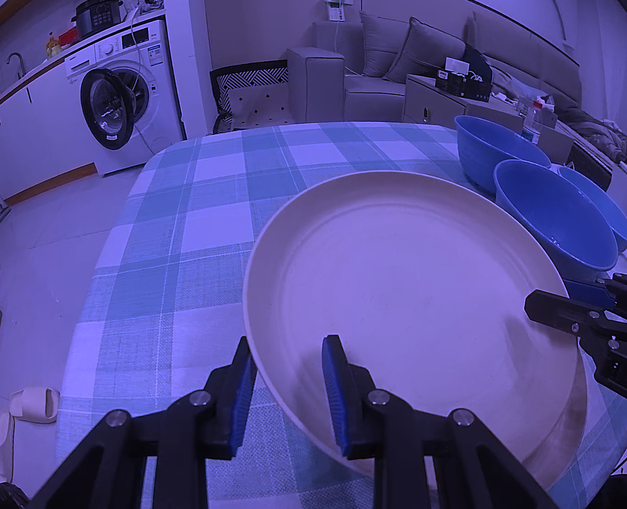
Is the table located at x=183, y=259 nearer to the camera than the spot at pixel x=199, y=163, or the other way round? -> the table located at x=183, y=259
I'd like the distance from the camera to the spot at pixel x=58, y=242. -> approx. 95.7 cm
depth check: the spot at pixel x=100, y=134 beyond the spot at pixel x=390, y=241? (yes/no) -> yes
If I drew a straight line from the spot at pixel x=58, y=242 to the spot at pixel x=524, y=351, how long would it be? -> approx. 160.0 cm
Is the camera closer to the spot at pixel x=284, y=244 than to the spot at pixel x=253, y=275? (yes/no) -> no
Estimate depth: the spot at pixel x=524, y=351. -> approx. 12.8 cm
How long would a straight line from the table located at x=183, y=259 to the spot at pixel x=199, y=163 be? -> approx. 22.4 cm
